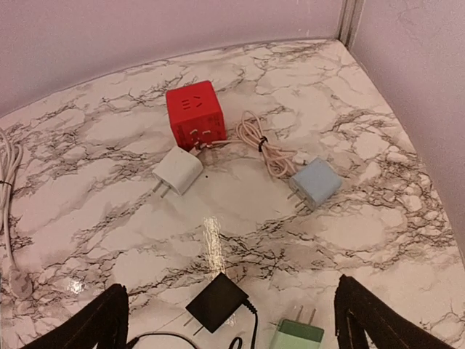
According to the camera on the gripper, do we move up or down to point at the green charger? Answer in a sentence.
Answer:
For the jaws to point directly at the green charger, the camera frame direction is down.
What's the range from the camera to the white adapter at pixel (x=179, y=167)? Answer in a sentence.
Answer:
From the look of it, the white adapter at pixel (x=179, y=167) is 27.3 centimetres from the camera.
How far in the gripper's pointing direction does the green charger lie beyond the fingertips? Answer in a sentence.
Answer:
The along-axis distance from the fingertips to the green charger works out to 3.9 centimetres.
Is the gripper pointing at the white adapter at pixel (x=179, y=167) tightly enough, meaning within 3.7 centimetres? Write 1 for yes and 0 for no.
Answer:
0
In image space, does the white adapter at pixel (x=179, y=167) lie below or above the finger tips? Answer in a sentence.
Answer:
The white adapter at pixel (x=179, y=167) appears above the finger tips in the photo.
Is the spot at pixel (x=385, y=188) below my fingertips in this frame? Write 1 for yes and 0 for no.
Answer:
0.
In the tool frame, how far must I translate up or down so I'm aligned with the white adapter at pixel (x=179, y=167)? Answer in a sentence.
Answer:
For the arm to point straight at the white adapter at pixel (x=179, y=167), its up/down shift in the gripper's frame is 2.7 centimetres down.
